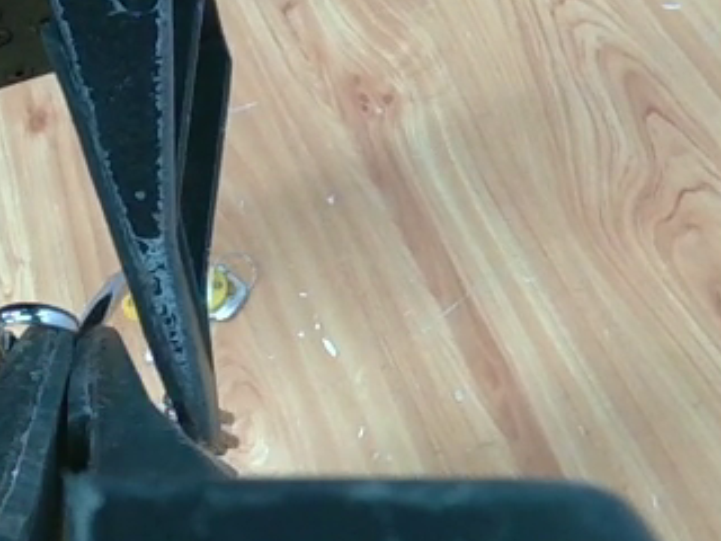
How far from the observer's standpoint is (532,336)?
41.0cm

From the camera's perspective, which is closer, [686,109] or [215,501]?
[215,501]

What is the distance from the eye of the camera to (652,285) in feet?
1.363

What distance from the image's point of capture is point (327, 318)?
419 mm

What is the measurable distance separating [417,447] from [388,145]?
13.9 centimetres

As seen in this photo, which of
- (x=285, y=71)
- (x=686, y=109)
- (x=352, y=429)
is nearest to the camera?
(x=352, y=429)

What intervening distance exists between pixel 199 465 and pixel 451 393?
1.041 feet

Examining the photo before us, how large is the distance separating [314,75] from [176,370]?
0.342m

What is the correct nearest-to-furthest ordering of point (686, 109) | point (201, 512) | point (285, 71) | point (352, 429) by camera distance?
point (201, 512) → point (352, 429) → point (686, 109) → point (285, 71)

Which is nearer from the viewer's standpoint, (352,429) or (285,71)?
(352,429)

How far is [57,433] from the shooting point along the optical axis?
9.7cm

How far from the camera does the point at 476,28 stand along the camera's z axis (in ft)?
1.566

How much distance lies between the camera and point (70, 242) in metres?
0.446

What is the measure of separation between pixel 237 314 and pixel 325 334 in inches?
1.54

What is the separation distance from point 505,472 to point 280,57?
0.222 meters

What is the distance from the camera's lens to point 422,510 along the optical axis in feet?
0.118

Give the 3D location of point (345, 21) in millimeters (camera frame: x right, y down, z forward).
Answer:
(-8, -123, 487)

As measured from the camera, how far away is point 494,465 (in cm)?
38.9

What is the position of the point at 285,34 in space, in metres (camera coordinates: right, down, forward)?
(-0.038, -0.118, 0.487)

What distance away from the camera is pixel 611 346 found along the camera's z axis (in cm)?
40.6

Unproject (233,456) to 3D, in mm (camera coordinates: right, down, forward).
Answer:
(-52, 75, 396)

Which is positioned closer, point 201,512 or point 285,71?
point 201,512

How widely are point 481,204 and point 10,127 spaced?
23.8 cm
